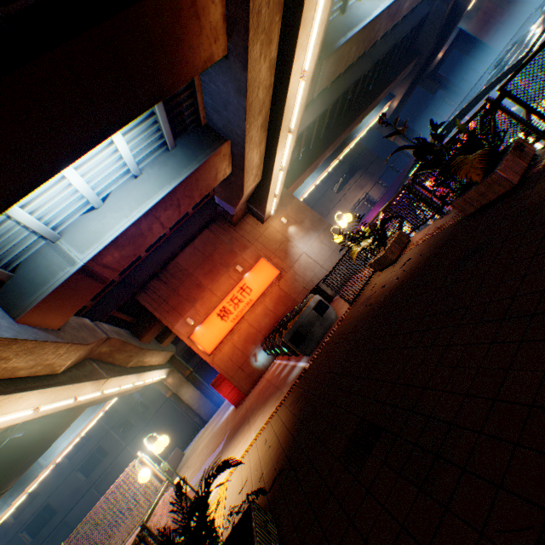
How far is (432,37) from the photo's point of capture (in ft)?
97.2

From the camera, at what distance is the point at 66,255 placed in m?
9.09

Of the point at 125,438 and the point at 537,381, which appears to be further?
the point at 125,438

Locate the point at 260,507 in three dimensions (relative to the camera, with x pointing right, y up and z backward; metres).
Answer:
(-0.16, -3.01, -3.48)

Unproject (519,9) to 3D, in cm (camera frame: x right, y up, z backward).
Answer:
(2814, 2989, -3100)

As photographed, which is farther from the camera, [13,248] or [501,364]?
[13,248]

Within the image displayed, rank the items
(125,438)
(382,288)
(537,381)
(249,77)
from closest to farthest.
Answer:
(537,381)
(382,288)
(249,77)
(125,438)

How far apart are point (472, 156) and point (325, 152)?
23.7 meters

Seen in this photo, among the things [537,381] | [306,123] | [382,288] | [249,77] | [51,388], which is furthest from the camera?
[306,123]

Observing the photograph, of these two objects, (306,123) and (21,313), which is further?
(306,123)

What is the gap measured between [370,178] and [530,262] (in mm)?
54976

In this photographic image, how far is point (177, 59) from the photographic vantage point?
6.84 metres

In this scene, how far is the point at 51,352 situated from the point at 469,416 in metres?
11.8

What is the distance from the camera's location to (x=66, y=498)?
32.4 meters

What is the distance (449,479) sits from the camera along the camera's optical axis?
6.60 ft

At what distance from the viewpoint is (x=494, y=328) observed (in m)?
2.69

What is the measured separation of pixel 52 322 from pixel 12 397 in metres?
2.52

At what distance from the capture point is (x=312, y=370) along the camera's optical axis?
24.3ft

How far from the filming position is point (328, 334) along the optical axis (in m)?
8.77

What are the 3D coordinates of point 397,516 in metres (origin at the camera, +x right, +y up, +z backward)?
(0.99, -1.93, -2.16)

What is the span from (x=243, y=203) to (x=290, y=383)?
39.4 ft

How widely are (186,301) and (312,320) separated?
390 inches

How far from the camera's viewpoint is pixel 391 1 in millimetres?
15258
